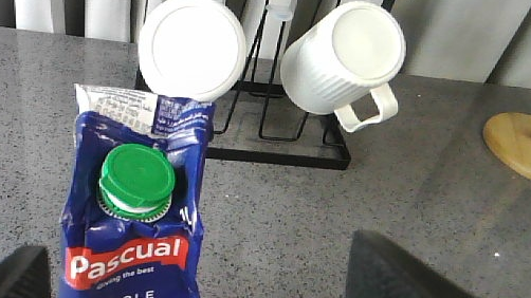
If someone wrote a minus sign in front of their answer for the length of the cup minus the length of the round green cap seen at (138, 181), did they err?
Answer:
yes
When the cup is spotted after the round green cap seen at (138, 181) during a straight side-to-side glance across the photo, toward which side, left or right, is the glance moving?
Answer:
right
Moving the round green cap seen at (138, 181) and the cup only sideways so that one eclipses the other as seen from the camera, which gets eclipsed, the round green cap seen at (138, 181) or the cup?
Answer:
the cup
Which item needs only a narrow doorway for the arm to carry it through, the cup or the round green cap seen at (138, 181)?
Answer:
the round green cap
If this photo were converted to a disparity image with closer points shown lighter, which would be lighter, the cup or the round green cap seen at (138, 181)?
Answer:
the round green cap
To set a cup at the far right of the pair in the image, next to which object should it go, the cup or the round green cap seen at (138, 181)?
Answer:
the cup
